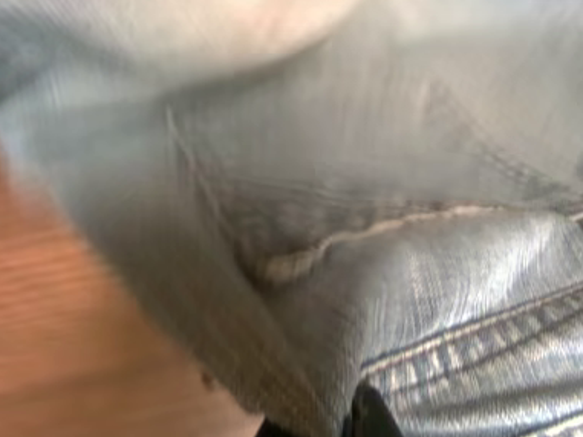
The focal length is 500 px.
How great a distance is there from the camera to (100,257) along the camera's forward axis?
244mm

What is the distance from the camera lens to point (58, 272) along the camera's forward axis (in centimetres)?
24.5

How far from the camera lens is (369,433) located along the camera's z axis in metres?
0.071

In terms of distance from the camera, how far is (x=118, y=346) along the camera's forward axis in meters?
0.251

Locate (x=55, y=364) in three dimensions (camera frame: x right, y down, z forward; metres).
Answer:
(-0.114, 0.072, 0.250)

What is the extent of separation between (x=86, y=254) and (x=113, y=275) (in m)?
0.016

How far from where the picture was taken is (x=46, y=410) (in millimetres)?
253

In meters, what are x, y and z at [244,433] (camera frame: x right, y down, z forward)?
(-0.024, 0.112, 0.259)

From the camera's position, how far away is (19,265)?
0.244 m

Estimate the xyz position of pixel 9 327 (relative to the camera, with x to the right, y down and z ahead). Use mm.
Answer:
(-134, 53, 247)

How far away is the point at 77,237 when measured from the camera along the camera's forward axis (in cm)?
24.4

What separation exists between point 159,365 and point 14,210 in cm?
10.0

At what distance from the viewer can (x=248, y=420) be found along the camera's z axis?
258 millimetres

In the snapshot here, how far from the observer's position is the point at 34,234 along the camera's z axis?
24.3cm

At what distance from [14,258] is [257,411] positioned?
0.139 meters
